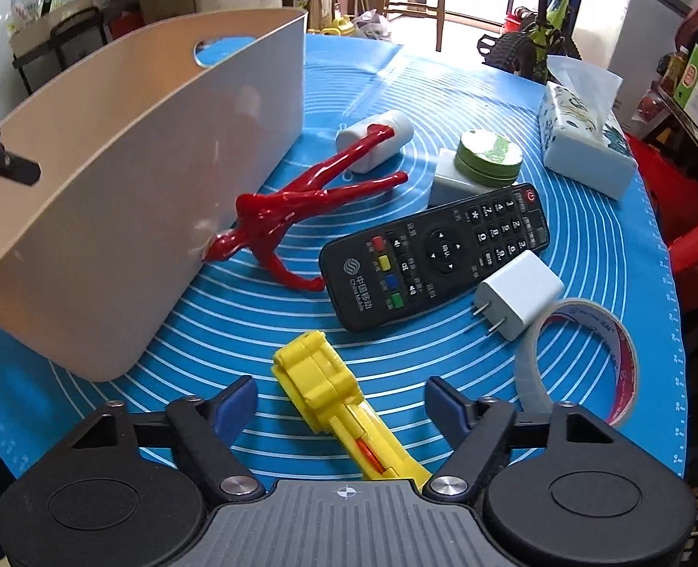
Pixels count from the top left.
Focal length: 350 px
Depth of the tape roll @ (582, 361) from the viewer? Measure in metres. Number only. 0.179
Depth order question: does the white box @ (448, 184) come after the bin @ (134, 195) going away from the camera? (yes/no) Yes.
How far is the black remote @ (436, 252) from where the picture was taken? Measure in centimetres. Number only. 18.9
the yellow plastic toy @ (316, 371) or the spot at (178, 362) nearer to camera yellow plastic toy @ (316, 371)
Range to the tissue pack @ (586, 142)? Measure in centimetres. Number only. 24.5
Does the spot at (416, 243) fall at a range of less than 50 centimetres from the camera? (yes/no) Yes.
